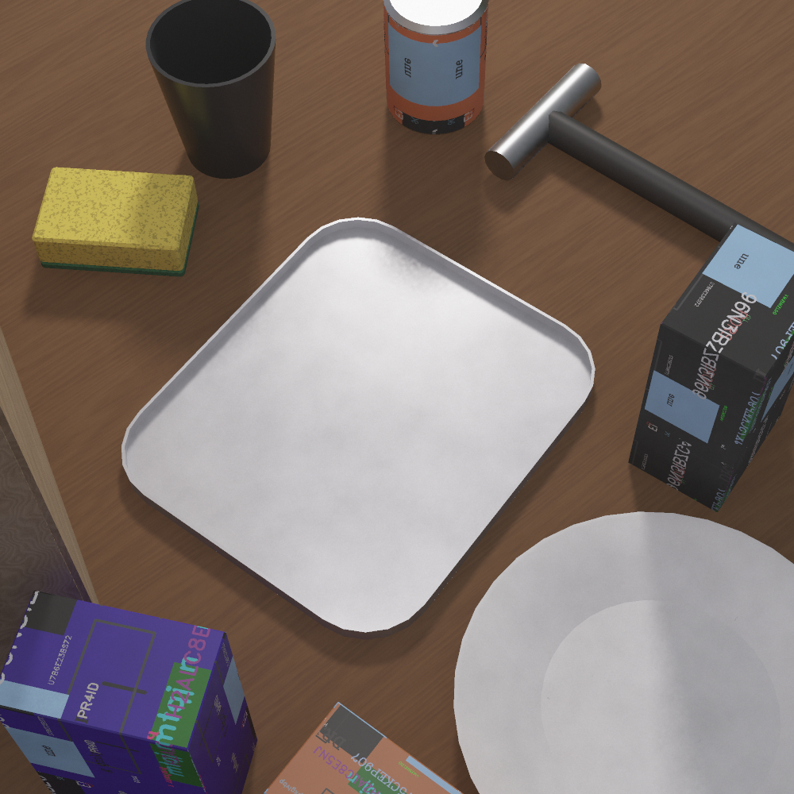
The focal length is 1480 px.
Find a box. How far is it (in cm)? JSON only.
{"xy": [719, 369], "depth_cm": 82.4}
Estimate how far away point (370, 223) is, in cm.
105.7
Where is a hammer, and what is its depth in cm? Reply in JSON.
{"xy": [609, 158], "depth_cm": 106.6}
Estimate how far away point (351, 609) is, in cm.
90.6
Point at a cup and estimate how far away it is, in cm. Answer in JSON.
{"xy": [217, 54], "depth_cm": 107.7}
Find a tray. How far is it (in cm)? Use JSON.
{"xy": [359, 425], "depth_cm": 97.5}
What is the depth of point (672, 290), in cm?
103.2
